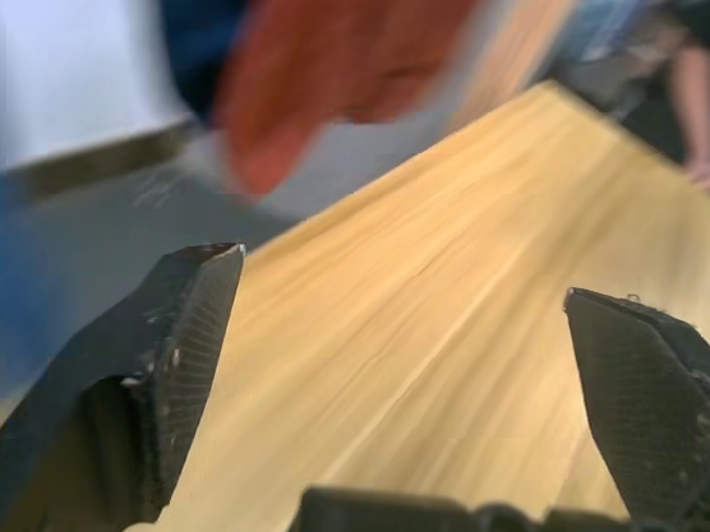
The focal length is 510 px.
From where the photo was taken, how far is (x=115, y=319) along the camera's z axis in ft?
0.220

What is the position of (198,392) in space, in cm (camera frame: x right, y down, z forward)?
(-2.4, 1.9, 7.7)

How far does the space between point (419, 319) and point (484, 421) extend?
0.066 metres

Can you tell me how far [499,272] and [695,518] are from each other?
0.269m

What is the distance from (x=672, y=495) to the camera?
0.230ft

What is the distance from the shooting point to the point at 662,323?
0.077m

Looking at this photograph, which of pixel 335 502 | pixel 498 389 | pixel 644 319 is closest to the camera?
pixel 335 502

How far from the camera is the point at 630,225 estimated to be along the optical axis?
400 millimetres

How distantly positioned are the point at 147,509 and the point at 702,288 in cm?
41.5

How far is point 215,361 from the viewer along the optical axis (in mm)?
87

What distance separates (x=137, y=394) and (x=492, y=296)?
0.274 metres

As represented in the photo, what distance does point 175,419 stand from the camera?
0.069 m

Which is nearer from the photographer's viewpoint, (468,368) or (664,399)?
(664,399)

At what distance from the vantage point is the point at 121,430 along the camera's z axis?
0.208ft

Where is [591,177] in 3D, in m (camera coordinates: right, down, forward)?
(0.211, -0.079, 0.437)

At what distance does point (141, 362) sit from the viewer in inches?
2.40

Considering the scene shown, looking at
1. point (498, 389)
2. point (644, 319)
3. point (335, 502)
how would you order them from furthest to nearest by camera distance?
point (498, 389)
point (644, 319)
point (335, 502)

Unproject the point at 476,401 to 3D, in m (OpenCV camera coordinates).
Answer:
(0.063, 0.070, 0.259)

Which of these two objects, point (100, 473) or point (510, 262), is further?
point (510, 262)

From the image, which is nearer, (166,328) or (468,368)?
(166,328)

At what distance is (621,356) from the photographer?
0.279ft

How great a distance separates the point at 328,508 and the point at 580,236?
368 mm
